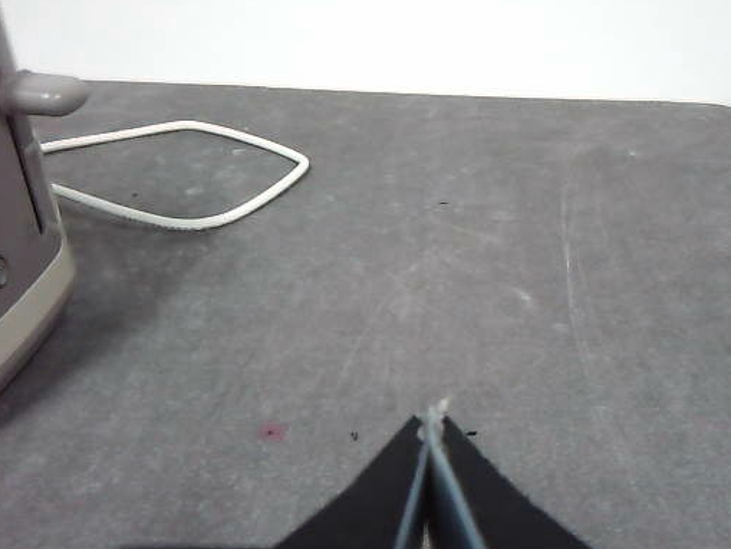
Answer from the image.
How much should the hand move up or down, in its own frame, to line up with the toaster @ [6, 233]? Answer: up 1 mm
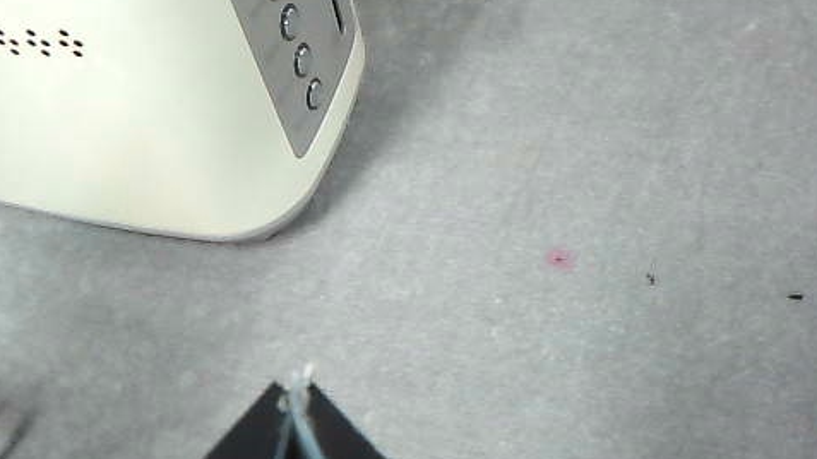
How much should the hand move up or down, in its own frame, to line up with the toaster @ [55, 96]? Answer: up 20 mm
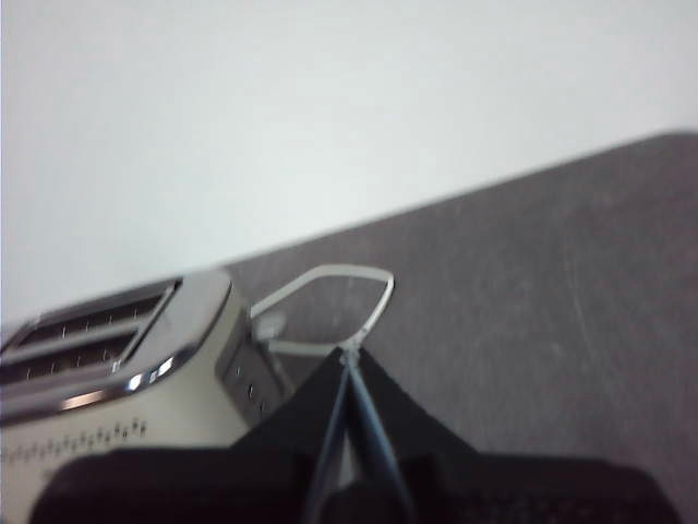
How much should the hand move up or down, in its own frame, to line up with the toaster @ [121, 372]? Answer: down 111 mm
